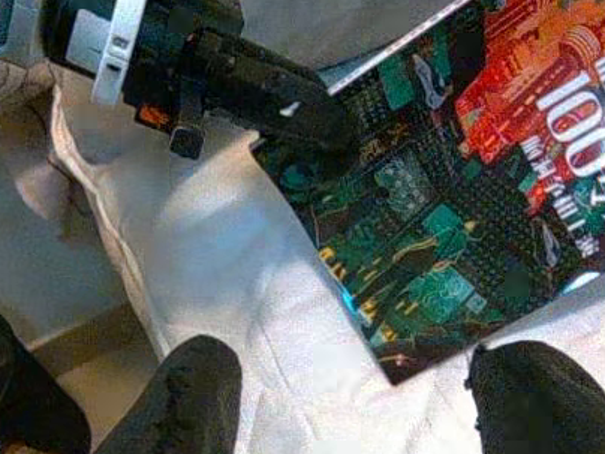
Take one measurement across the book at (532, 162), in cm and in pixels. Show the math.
Physical span: about 13.8 cm
Endpoints: (446, 10), (597, 277)
Span in the image = sqrt((597 - 446)^2 + (277 - 10)^2) = 307 px
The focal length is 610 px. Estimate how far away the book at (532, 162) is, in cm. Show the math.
Distance from the camera = focal length * physical span / span in the image = 610 * 13.8 / 307 = 27.4 cm
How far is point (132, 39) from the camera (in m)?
0.23
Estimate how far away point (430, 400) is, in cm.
29.1
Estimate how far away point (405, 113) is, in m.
0.28
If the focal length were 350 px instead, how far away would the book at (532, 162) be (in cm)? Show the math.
Distance from the camera = focal length * physical span / span in the image = 350 * 13.8 / 307 = 15.7 cm
